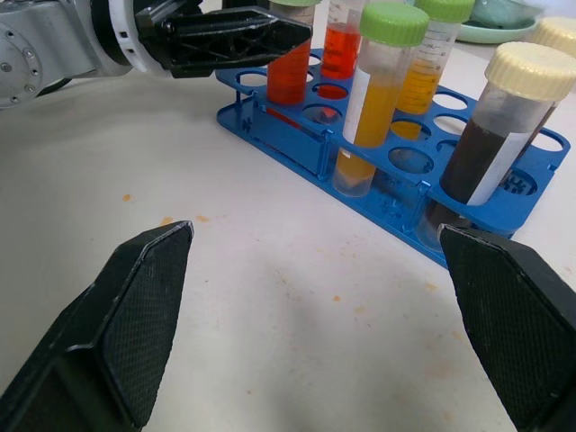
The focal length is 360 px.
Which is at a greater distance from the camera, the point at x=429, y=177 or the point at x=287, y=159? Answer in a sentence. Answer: Given the point at x=429, y=177 and the point at x=287, y=159, the farther one from the lens is the point at x=287, y=159.
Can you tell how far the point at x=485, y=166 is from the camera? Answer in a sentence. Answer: In this image, the depth of the point at x=485, y=166 is roughly 182 millimetres.
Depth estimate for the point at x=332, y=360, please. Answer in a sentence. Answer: Measured from the camera, the point at x=332, y=360 is 177 millimetres away.
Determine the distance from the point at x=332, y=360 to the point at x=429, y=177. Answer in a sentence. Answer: The distance of the point at x=332, y=360 from the point at x=429, y=177 is about 118 millimetres.
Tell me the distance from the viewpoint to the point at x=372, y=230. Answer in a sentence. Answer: Relative to the camera, the point at x=372, y=230 sits at a depth of 242 millimetres.
